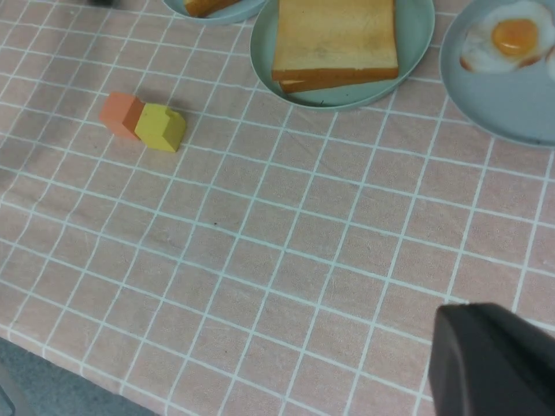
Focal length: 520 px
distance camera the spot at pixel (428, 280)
It's roughly 43.3 cm from the lens.
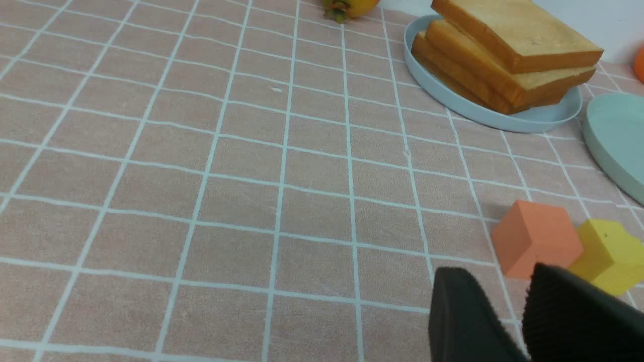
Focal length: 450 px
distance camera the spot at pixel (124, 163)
It's roughly 29.2 cm from the lens.
